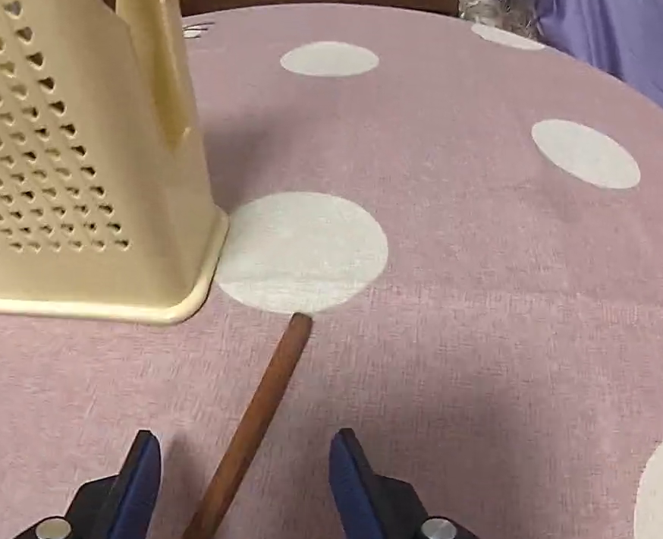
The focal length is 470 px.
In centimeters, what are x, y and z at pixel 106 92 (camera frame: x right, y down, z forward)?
(-5.1, -4.4, 9.7)

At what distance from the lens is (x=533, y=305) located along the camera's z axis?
16.3 cm

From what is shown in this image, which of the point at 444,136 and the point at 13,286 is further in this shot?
the point at 444,136

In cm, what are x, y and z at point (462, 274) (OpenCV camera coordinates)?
(5.0, 0.1, 17.3)

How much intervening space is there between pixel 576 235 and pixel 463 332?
3.26 inches

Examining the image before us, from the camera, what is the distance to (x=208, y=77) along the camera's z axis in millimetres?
309

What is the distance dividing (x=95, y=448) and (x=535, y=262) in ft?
0.576

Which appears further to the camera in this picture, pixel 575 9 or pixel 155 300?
pixel 575 9

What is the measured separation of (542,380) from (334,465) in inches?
3.11

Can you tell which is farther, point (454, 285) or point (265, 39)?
point (265, 39)

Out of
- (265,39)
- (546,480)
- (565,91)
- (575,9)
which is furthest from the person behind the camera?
(575,9)

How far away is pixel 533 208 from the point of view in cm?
20.1

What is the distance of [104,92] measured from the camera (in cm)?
9.6

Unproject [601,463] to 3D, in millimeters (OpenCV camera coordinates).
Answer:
(88, 56, 120)

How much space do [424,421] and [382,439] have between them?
0.014 meters

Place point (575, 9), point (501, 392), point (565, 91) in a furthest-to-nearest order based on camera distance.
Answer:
point (575, 9) > point (565, 91) > point (501, 392)

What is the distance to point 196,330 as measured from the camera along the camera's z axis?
0.514ft

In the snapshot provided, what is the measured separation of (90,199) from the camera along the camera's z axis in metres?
0.119

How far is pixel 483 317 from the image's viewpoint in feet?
0.521

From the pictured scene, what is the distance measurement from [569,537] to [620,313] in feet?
0.299

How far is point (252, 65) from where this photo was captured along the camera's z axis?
12.55 inches

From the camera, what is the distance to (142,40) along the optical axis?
11.3 centimetres

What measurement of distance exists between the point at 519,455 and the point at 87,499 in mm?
117
